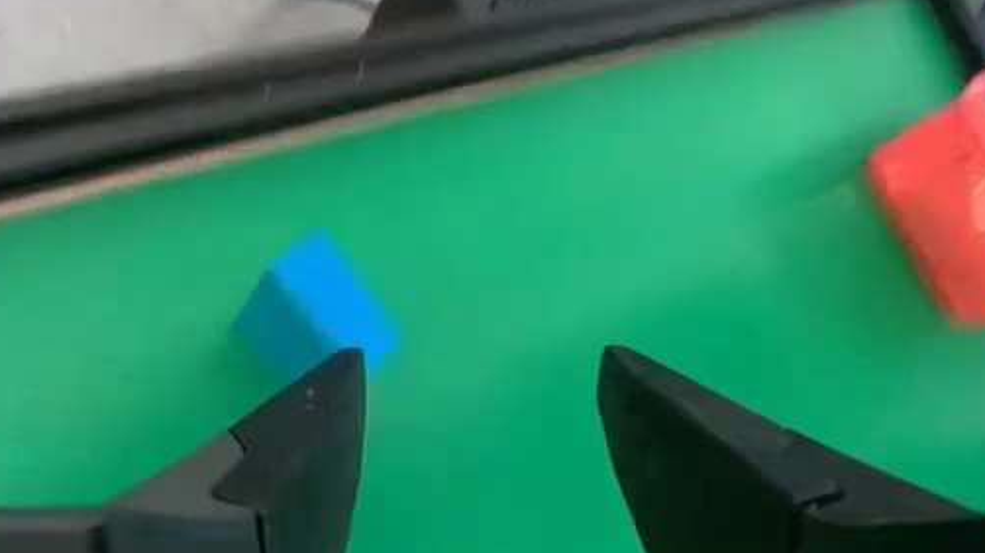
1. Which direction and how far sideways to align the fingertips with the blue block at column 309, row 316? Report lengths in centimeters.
Roughly 3.4cm to the left for the blue block at column 309, row 316.
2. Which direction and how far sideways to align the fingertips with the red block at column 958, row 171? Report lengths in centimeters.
Roughly 23.1cm to the right for the red block at column 958, row 171.
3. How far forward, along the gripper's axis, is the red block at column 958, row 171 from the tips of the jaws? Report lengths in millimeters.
Roughly 185mm ahead of the tips.
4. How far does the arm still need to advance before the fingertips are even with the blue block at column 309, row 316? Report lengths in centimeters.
2.9cm from the fingertips.
